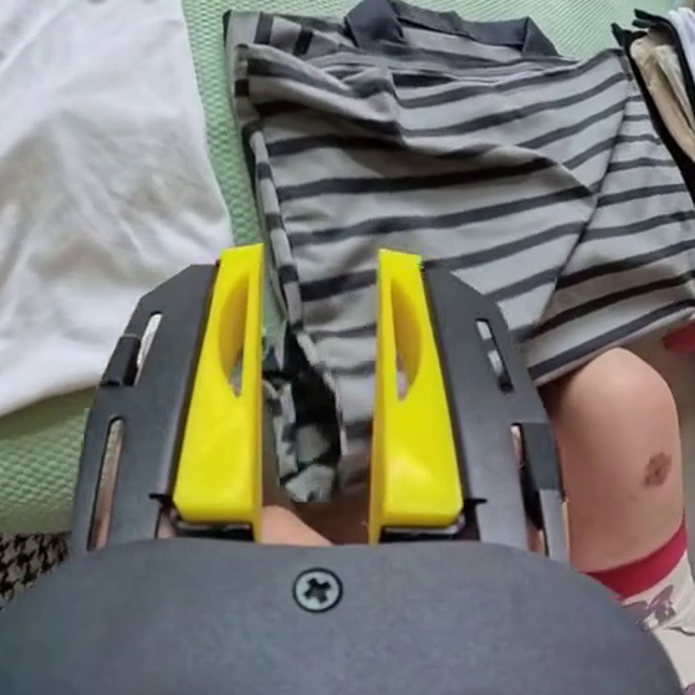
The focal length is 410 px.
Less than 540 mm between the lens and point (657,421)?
Yes

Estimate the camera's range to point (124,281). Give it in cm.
Looks like 28.4 cm.

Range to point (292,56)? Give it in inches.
Close to 11.6 in.

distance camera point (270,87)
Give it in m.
I'd say 0.292 m.

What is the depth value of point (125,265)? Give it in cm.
The camera is 28.2 cm from point (125,265).

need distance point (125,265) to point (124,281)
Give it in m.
0.012 m or so.

